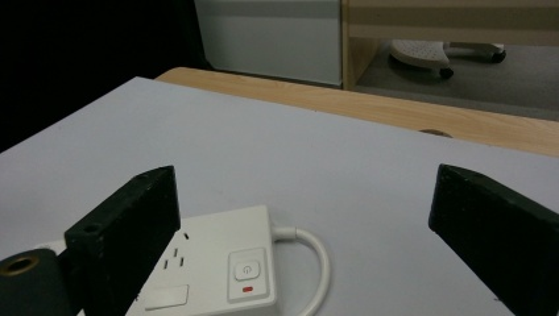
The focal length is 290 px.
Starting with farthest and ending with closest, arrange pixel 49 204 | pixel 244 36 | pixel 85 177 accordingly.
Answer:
pixel 244 36, pixel 85 177, pixel 49 204

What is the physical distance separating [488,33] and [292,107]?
3.525 feet

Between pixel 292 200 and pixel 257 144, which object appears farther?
pixel 257 144

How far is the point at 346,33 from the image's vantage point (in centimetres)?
126.0

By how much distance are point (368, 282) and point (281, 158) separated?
6.40 inches

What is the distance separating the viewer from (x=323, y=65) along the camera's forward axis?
1.39 m

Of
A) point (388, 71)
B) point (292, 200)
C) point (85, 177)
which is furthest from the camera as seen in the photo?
point (388, 71)

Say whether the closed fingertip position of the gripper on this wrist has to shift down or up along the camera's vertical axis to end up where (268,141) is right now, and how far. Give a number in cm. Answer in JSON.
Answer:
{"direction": "up", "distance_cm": 2.7}

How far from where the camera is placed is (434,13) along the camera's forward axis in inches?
43.13

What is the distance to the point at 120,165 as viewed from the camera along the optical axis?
0.36 m

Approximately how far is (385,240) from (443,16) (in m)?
1.18

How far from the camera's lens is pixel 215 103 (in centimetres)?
45.1

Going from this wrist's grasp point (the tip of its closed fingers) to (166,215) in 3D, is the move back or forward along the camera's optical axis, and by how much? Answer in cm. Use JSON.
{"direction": "back", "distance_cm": 2.7}

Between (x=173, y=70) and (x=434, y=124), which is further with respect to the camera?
(x=173, y=70)

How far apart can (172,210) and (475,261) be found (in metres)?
0.09

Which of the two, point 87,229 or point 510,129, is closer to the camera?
point 87,229

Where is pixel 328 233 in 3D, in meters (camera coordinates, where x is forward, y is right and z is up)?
(0.246, 0.043, -0.065)

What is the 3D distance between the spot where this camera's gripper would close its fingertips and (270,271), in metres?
0.12

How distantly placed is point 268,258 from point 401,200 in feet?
0.44

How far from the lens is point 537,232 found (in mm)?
61

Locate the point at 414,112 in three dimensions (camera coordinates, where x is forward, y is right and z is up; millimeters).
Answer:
(388, 184, 61)

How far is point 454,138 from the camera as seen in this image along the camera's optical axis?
12.25 inches

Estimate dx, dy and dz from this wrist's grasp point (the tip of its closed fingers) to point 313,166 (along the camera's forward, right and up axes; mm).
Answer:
(199, 28, -3)

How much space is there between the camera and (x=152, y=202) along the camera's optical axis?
79 mm

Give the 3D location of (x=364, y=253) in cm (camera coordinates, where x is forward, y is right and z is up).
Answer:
(22.8, 6.8, -7.6)

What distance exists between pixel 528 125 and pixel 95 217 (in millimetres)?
434

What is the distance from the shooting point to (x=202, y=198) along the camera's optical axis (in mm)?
299
